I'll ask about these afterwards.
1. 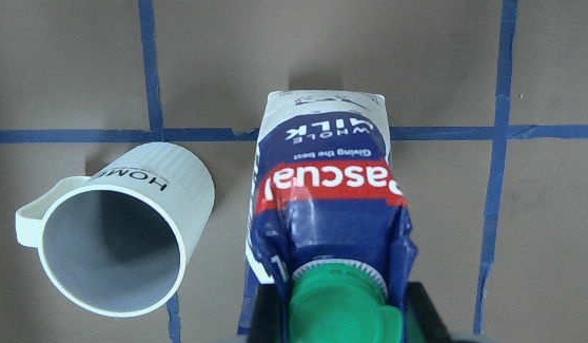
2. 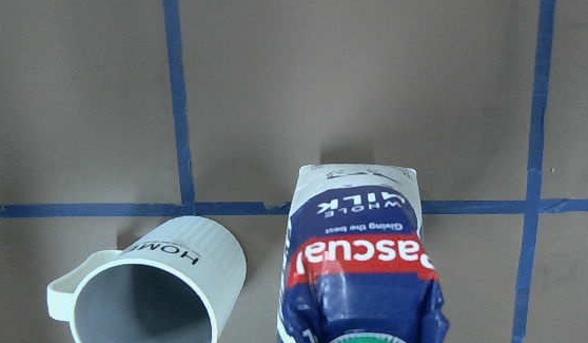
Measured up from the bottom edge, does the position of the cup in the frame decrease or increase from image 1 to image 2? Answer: Decrease
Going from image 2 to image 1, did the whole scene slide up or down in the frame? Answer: Up
